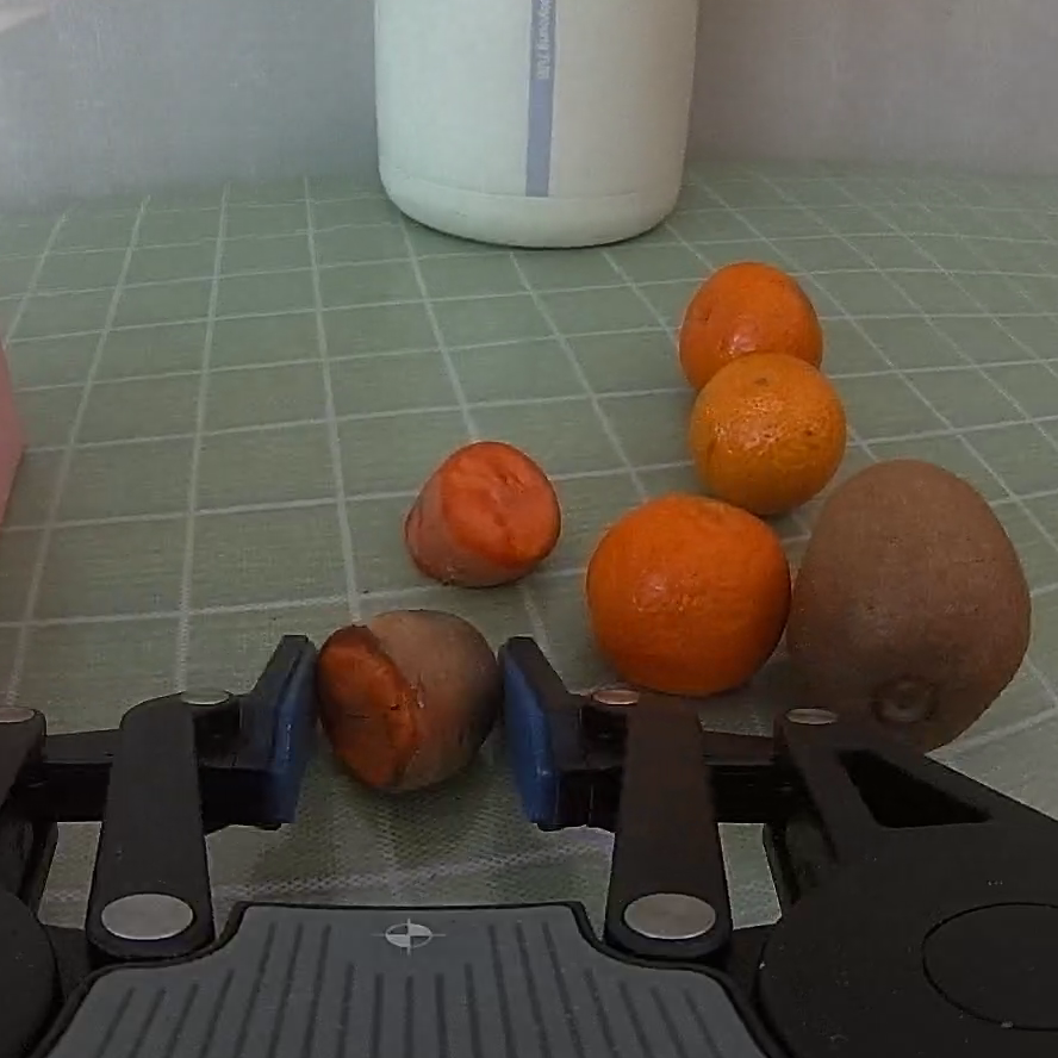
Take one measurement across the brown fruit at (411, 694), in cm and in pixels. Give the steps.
Physical size ~ 2.8 cm
Opposite edges: (384, 613), (440, 782)
Size in the image = sqrt((440 - 384)**2 + (782 - 613)**2) = 178 px
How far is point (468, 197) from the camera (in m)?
0.323
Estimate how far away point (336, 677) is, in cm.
13.2
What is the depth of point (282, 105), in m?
0.411
